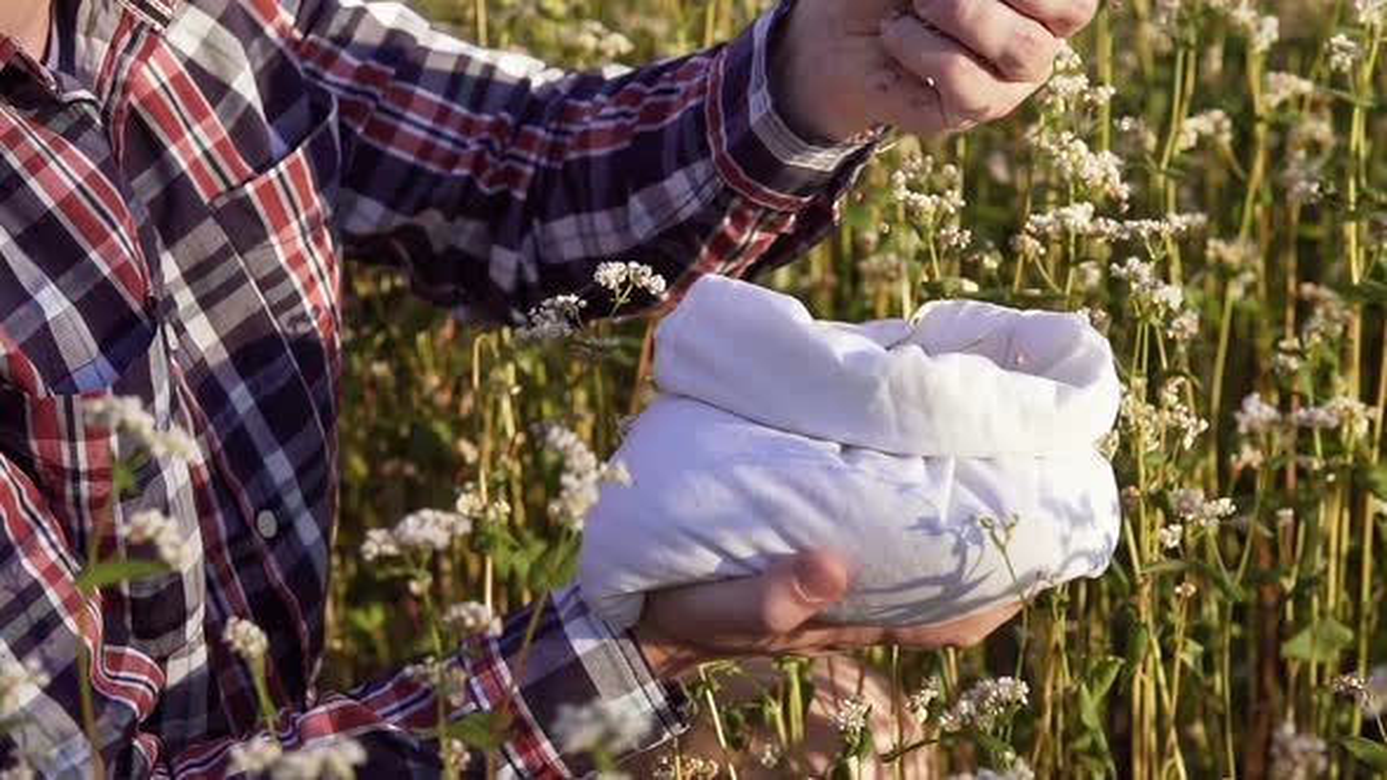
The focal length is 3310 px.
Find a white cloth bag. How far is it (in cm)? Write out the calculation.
Pixel: (861, 456)
Opposite edges: (602, 489), (1106, 433)
Size in pixels = √((1106 − 602)² + (489 − 433)²) = 507 px
True size ≈ 20.4 cm
Distance = focal length × true size ÷ size in pixels = 3310 × 20.4 ÷ 507 = 133.2 cm
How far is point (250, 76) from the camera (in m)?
1.686
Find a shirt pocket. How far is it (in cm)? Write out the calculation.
Pixel: (292, 231)
Opposite edges: (290, 337), (311, 97)
Size in pixels = √((311 − 290)² + (337 − 97)²) = 241 px
True size ≈ 12.2 cm
Distance = focal length × true size ÷ size in pixels = 3310 × 12.2 ÷ 241 = 167.6 cm
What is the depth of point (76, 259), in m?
1.515
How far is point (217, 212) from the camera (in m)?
1.643
